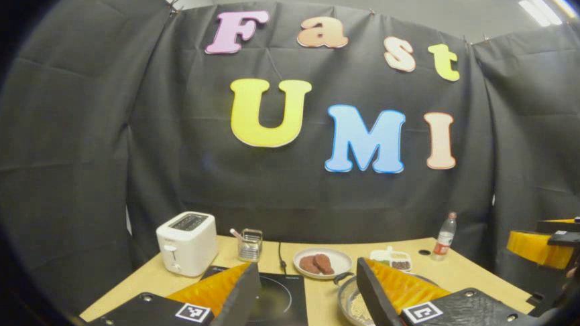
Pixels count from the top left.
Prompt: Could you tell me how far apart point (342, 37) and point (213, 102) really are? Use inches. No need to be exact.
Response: 28

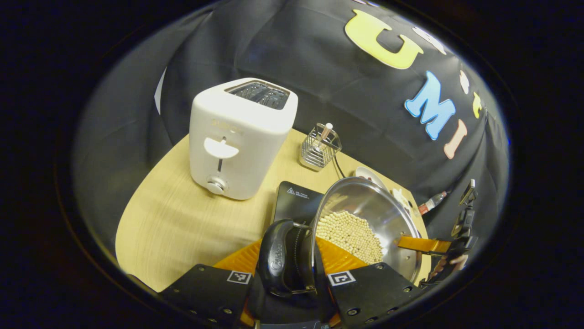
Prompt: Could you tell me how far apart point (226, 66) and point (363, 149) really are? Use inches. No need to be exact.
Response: 27

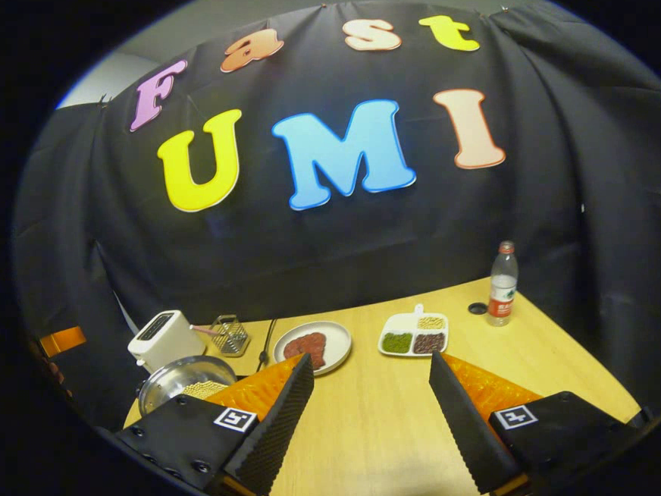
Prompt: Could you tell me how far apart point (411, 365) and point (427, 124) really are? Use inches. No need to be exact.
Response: 28

